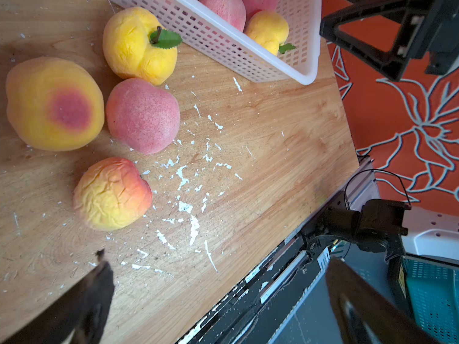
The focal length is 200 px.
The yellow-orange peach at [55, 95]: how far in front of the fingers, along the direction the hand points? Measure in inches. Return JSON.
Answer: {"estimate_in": 4.1}
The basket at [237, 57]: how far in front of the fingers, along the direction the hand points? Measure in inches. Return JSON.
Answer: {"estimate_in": 10.9}
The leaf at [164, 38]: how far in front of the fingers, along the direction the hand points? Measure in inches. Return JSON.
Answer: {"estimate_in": 7.4}
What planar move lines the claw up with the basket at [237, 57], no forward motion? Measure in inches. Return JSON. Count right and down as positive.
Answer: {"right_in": 1.5, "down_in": -2.9}
